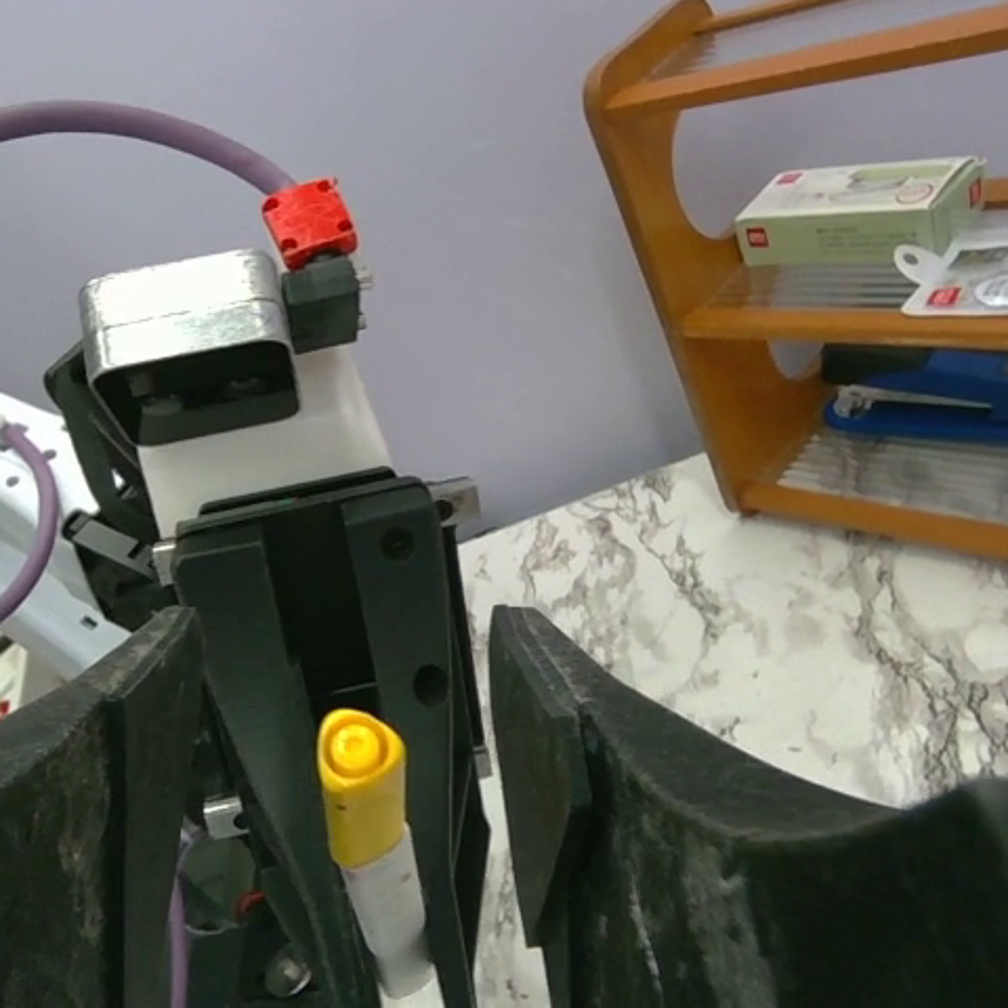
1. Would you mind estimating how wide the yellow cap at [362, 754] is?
Around 0.5 in
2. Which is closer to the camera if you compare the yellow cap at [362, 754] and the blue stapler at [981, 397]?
The yellow cap
